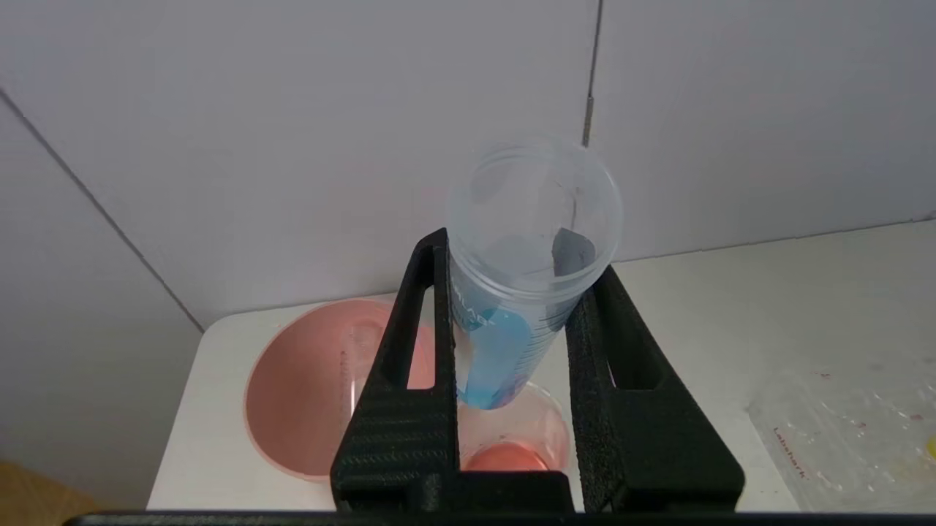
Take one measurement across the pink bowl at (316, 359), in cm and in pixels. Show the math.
Real span: about 13.4 cm
Edges: (274, 465), (337, 302)
Span in the image = sqrt((337 - 274)^2 + (465 - 302)^2) = 175 px
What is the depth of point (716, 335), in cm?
43.8
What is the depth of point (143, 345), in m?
0.511
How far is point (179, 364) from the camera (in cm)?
54.7
